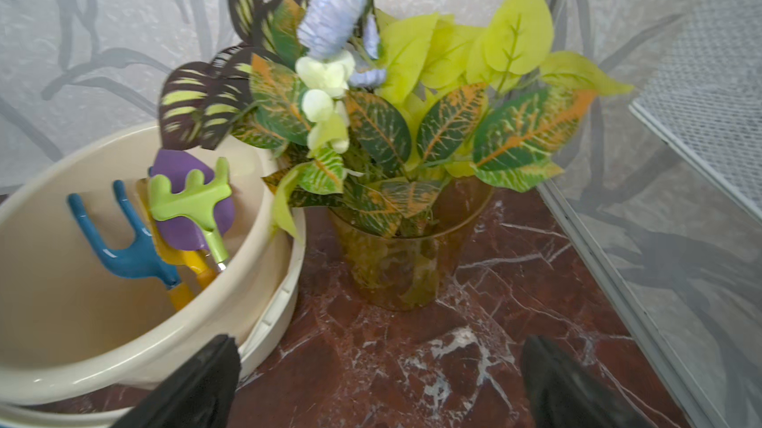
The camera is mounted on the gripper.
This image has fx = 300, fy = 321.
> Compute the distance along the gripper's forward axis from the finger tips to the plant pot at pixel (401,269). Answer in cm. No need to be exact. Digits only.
14
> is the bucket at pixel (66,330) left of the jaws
yes
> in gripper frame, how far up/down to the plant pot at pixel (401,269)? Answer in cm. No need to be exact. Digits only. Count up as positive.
-10
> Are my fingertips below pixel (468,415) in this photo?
no
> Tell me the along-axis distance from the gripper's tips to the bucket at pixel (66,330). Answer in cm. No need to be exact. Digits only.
9
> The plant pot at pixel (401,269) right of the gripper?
yes
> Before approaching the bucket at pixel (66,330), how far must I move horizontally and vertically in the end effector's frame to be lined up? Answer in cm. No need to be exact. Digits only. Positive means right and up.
[-24, -12]
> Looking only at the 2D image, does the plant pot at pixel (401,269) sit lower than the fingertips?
no
